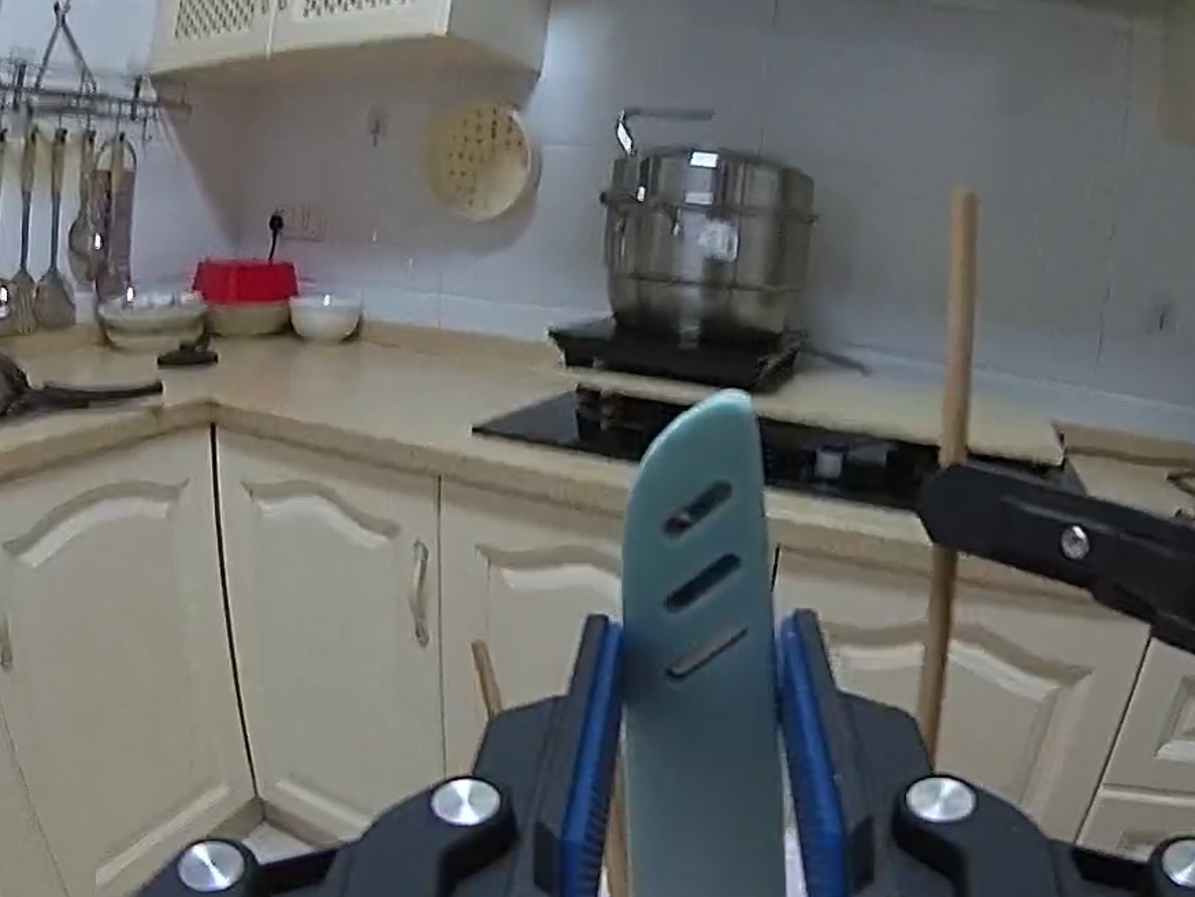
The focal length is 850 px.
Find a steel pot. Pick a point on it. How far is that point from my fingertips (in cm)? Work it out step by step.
Where the fingertips would meet: at (694, 649), depth: about 13.1 cm
Steel pot: at (705, 232), depth: about 102.4 cm
Forward = object depth - fingertip depth = 102.4 - 13.1 = 89.3 cm
Right of the fingertips: about 1.2 cm
Down from the fingertips: about -27.8 cm
Total distance = sqrt(forward^2 + right^2 + down^2) = sqrt(89.3^2 + 1.2^2 + (-27.8)^2) = 93.5 cm
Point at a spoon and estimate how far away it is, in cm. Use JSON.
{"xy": [52, 300], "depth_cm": 121.1}
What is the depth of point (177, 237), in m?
1.507
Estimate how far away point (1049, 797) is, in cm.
81.9
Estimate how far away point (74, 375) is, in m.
1.026
